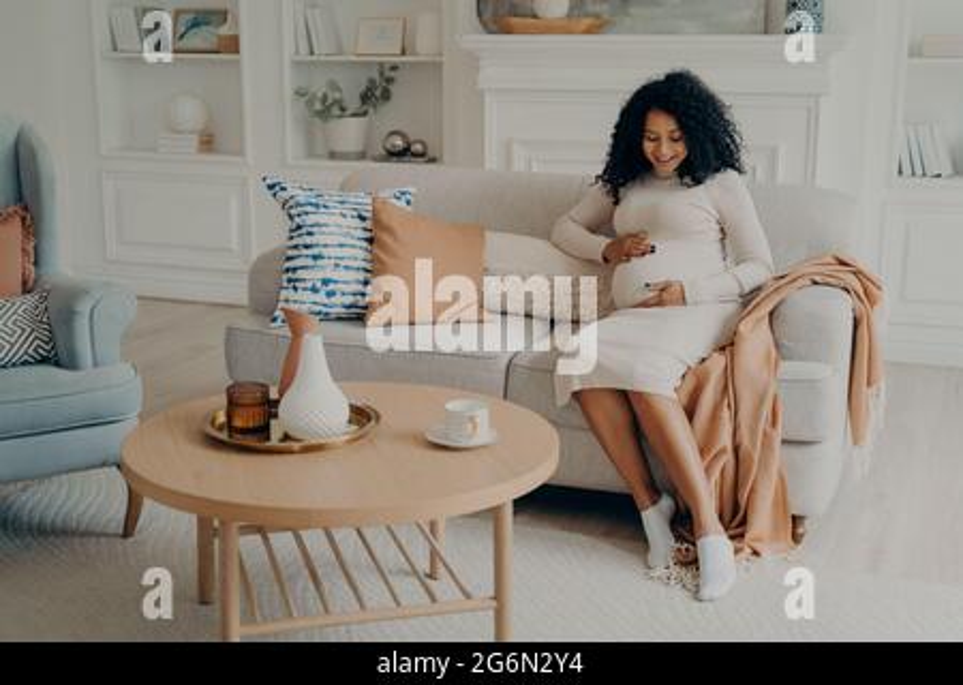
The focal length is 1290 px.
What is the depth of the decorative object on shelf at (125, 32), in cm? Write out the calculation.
Opposite edges: (122, 5), (127, 53)
Actual size ≈ 22.2 cm
Size in the image = √((127 - 122)² + (53 - 5)²) = 48 px
Distance from the camera = focal length · actual size / size in the image = 1290 · 22.2 / 48 = 596.6 cm
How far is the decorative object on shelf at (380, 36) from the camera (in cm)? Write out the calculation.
Opposite edges: (356, 35), (405, 35)
Actual size ≈ 20.7 cm
Size in the image = 405 - 356 = 49 px
Distance from the camera = focal length · actual size / size in the image = 1290 · 20.7 / 49 = 545.0 cm
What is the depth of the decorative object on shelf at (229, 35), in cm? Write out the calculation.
Opposite edges: (231, 10), (231, 55)
Actual size ≈ 19.6 cm
Size in the image = 55 - 10 = 45 px
Distance from the camera = focal length · actual size / size in the image = 1290 · 19.6 / 45 = 561.9 cm
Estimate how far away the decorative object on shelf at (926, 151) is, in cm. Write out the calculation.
Opposite edges: (897, 160), (952, 160)
Actual size ≈ 20.2 cm
Size in the image = 952 - 897 = 55 px
Distance from the camera = focal length · actual size / size in the image = 1290 · 20.2 / 55 = 473.8 cm
